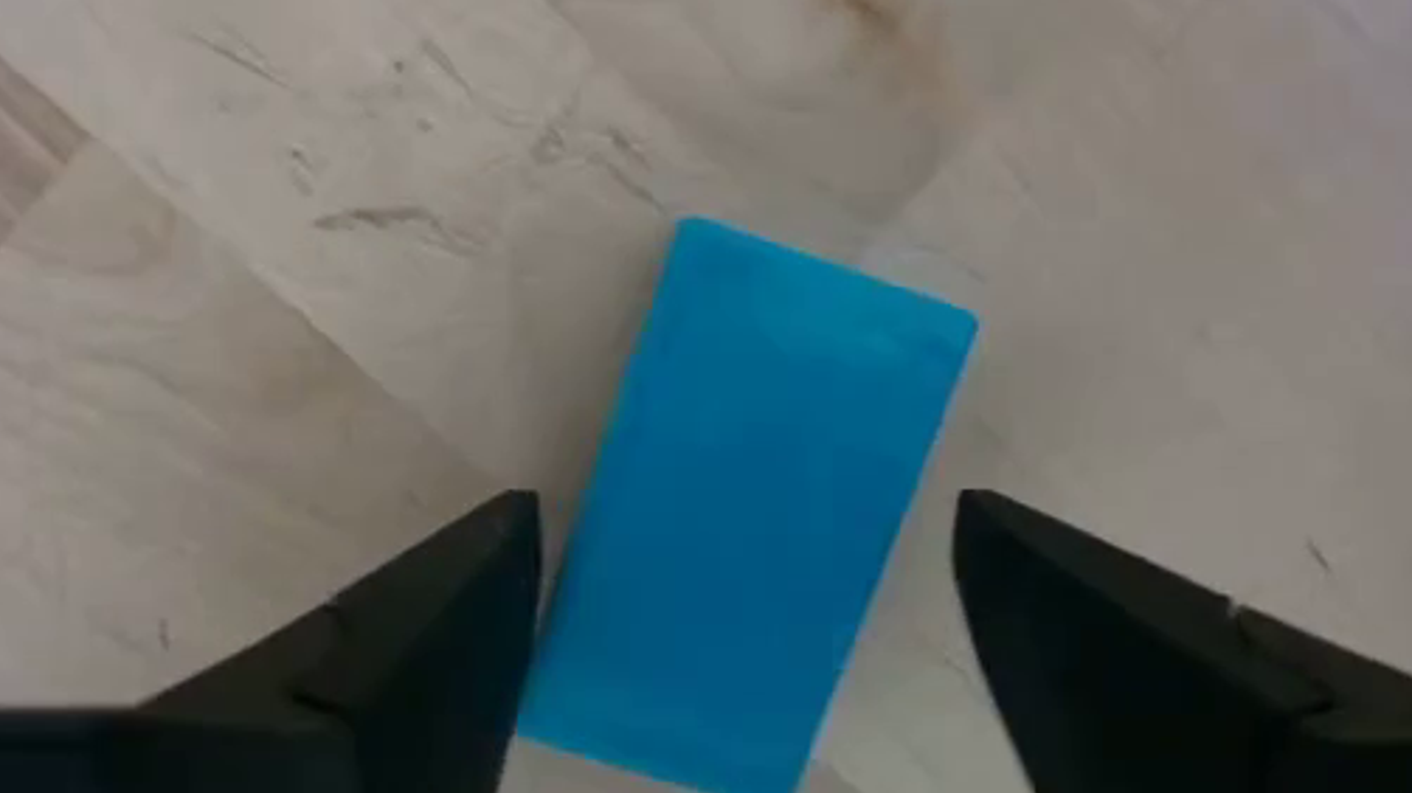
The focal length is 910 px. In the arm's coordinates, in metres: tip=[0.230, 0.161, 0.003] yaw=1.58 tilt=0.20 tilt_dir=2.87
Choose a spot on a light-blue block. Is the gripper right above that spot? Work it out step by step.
Light-blue block: at (743, 513)
Spot straight below the gripper: (744, 525)
Error right in the image ≈ -0.001 m
Error up in the image ≈ 0.005 m
Image right, in the arm's axes = (cos(yaw), sin(yaw)) = (cos(1.58), sin(1.58)) = (-0.009, 1.000)
Image up, in the arm's axes = (-sin(yaw), cos(yaw)) = (-1.000, -0.009)
Move = error right × image right + error up × image up = -0.001 × (-0.009, 1.000) + 0.005 × (-1.000, -0.009) = (-0.005, -0.001) m
Target = tip + move = (0.230, 0.161) + (-0.005, -0.001) = (0.225, 0.160) m
Distance to move = √((-0.005)² + (-0.001)²) = 0.005 m
Lined up (within 0.02 m)? 0.005 < 0.02, so yes
